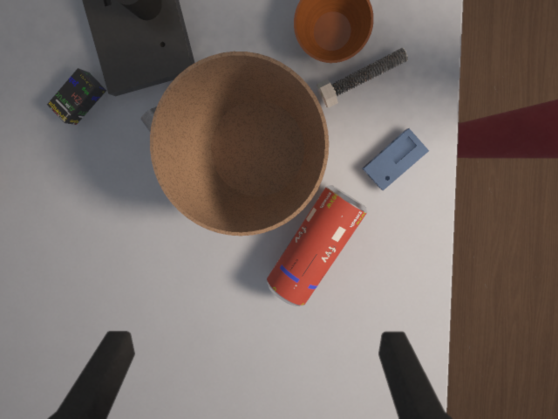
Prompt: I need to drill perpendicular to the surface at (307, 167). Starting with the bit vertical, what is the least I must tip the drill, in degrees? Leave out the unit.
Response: 69

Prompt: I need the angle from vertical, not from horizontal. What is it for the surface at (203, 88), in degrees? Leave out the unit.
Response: 8

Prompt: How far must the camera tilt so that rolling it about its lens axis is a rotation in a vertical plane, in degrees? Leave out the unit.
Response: 80

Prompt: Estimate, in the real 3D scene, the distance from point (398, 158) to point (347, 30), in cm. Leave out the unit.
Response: 15

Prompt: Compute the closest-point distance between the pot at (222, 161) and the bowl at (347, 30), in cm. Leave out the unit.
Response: 4

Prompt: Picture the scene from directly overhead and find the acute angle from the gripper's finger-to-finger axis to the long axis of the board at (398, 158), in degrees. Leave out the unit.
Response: 43

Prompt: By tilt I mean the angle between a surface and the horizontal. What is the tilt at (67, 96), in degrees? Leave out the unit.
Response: 0

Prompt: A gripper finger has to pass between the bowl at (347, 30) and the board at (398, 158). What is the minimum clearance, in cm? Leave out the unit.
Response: 10

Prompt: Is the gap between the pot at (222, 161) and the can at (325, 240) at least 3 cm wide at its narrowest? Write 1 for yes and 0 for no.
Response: 0

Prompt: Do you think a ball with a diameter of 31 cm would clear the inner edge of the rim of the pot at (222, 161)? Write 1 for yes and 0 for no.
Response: 0

